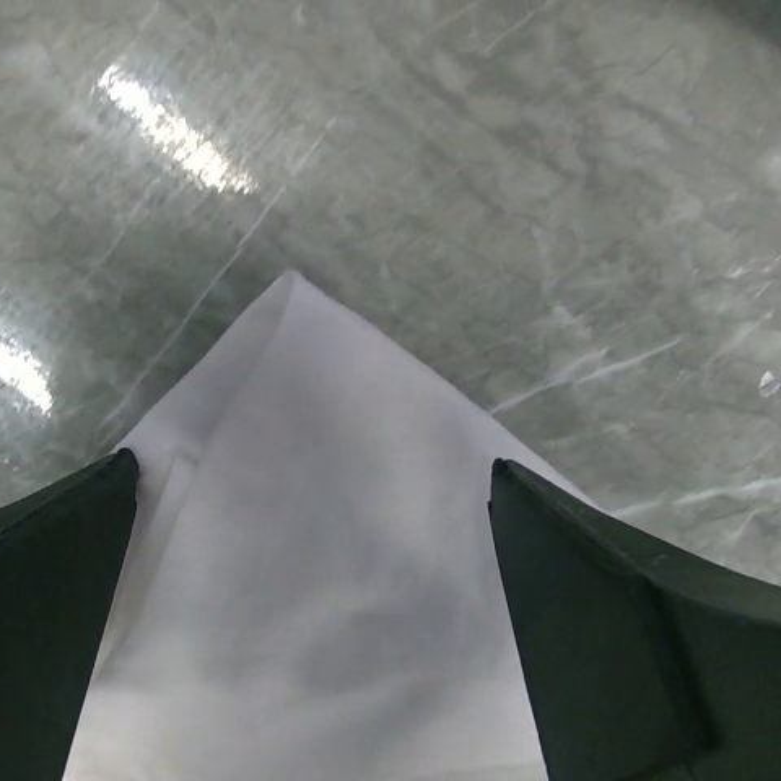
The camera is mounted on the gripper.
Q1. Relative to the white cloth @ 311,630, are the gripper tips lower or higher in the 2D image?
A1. higher

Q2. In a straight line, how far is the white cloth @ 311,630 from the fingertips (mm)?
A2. 46 mm

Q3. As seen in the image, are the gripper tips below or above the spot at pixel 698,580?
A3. above

